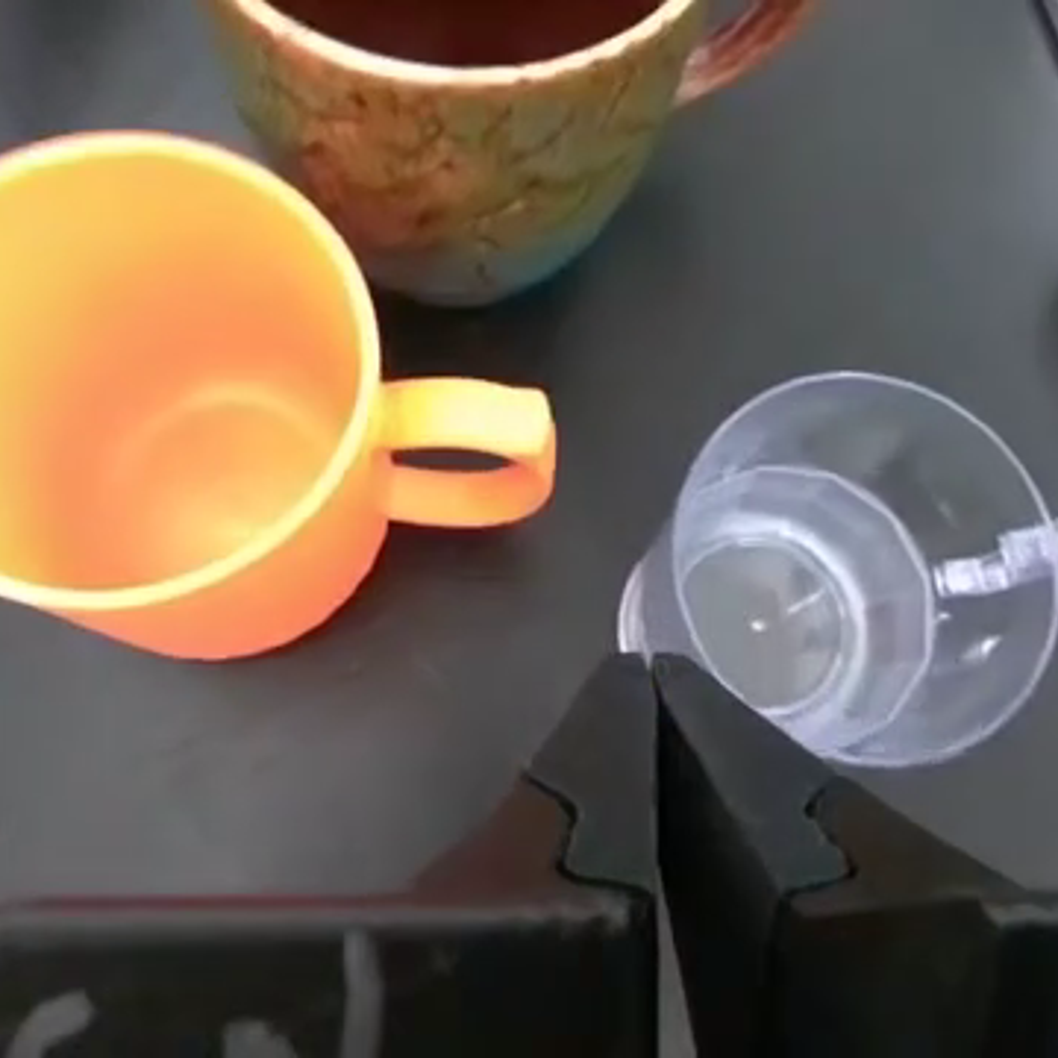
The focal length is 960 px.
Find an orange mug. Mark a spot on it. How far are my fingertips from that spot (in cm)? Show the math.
Where the fingertips would meet: pixel (651, 703), depth ≈ 11.0 cm
Orange mug: pixel (127, 424), depth ≈ 23.0 cm
Ahead = object depth - fingertip depth = 23.0 - 11.0 = 12.0 cm
Right of the fingertips ≈ -11.6 cm
Down from the fingertips ≈ -4.6 cm
Distance = sqrt(ahead^2 + right^2 + down^2) = sqrt(12.0^2 + (-11.6)^2 + (-4.6)^2) = 17.3 cm
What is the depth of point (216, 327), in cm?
21.4
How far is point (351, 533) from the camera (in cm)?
18.1
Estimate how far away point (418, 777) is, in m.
0.23
